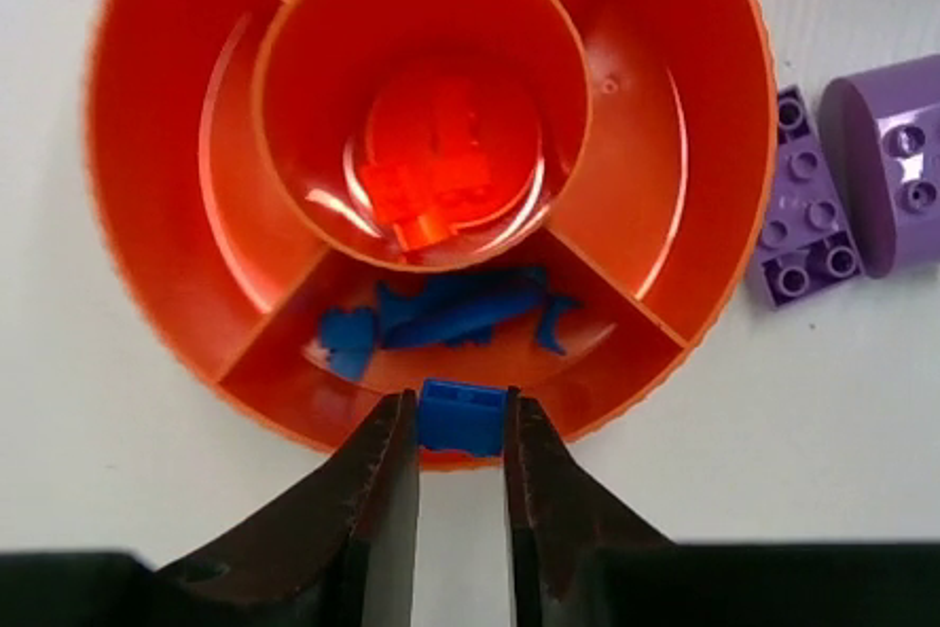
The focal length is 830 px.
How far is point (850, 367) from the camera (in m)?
0.276
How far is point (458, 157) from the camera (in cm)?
22.2
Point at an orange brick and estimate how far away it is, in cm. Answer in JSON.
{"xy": [445, 164], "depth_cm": 22.2}
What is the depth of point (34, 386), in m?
0.269
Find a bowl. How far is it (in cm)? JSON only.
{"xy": [703, 60], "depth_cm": 20.5}
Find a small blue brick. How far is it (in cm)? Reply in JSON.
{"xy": [460, 414], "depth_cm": 16.1}
